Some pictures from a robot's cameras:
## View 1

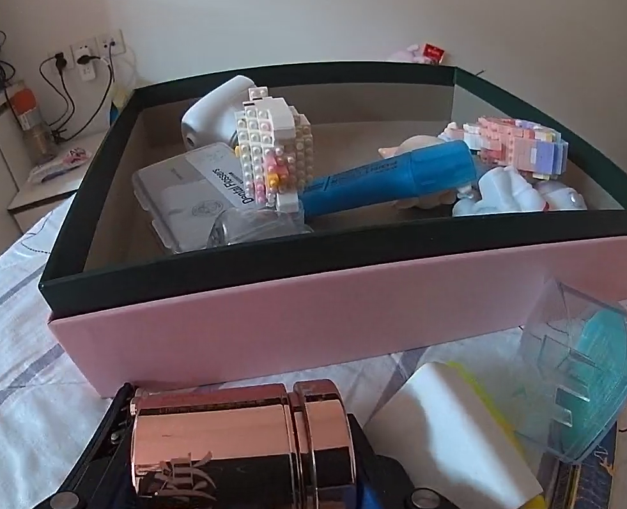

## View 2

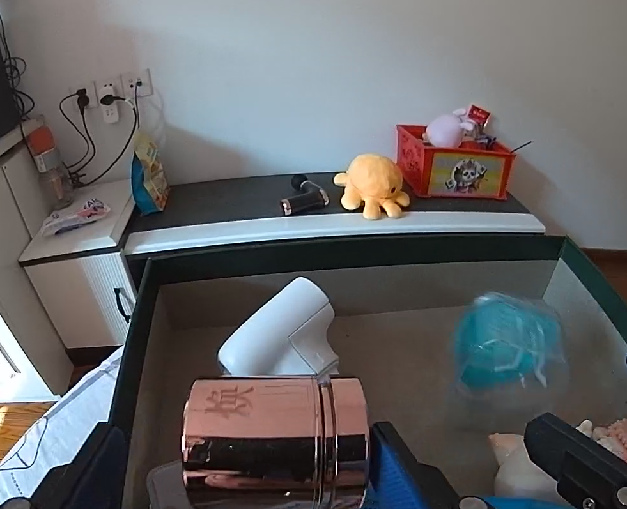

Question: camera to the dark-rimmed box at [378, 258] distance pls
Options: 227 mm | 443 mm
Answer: 227 mm

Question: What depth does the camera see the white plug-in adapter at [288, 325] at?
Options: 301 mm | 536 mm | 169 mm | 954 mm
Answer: 169 mm

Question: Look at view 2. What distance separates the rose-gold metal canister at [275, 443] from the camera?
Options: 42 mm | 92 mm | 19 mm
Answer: 92 mm

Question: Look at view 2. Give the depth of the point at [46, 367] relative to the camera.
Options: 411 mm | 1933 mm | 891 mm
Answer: 891 mm

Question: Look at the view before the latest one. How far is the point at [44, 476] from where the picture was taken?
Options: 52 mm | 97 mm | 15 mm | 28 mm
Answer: 97 mm

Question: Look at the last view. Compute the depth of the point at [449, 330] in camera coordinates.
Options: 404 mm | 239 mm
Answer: 239 mm

